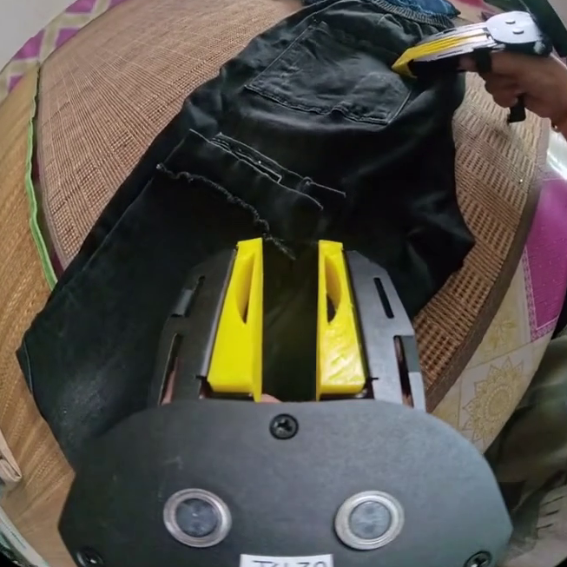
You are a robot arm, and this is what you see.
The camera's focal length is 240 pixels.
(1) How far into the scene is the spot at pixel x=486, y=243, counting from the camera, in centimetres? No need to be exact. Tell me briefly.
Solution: Relative to the camera, the spot at pixel x=486, y=243 sits at a depth of 25cm.
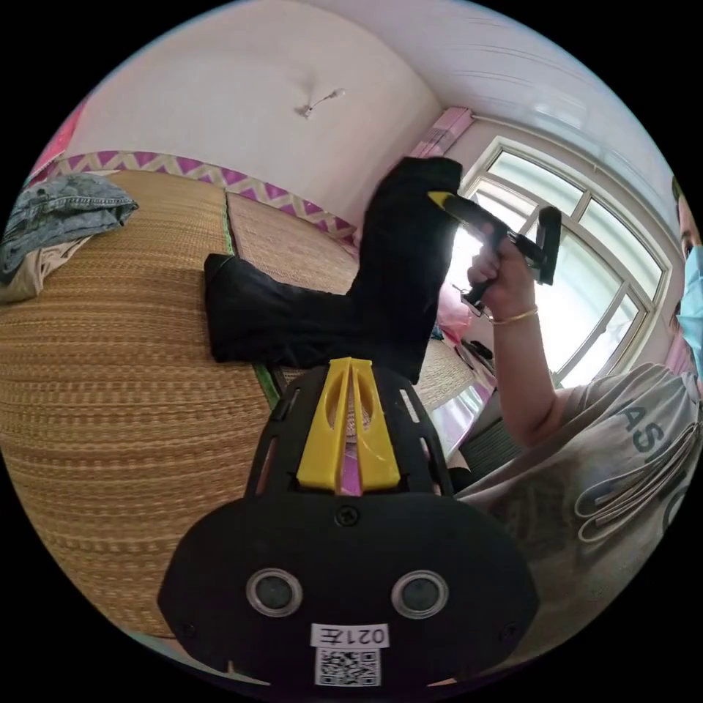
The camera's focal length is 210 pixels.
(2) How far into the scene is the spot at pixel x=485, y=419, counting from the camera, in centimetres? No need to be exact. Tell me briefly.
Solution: Relative to the camera, the spot at pixel x=485, y=419 sits at a depth of 176cm.
